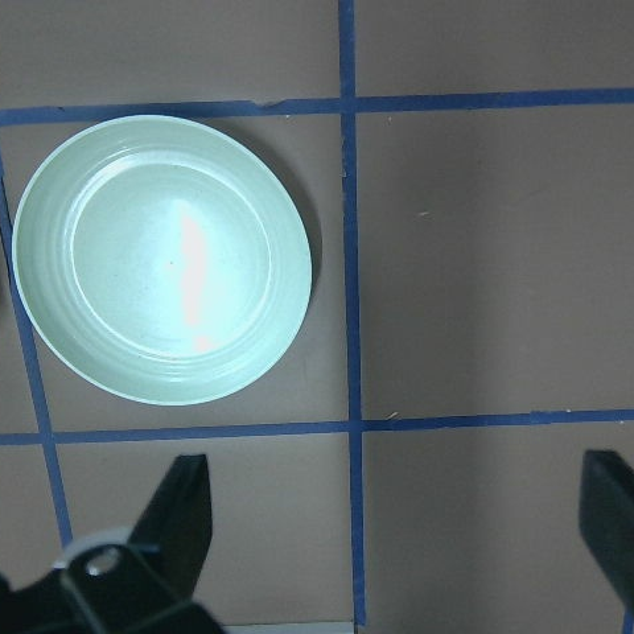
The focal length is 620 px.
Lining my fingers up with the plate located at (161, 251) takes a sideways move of 5.9 inches left.
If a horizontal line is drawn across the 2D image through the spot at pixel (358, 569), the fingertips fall above it.
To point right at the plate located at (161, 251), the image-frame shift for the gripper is up.
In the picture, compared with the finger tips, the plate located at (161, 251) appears higher.
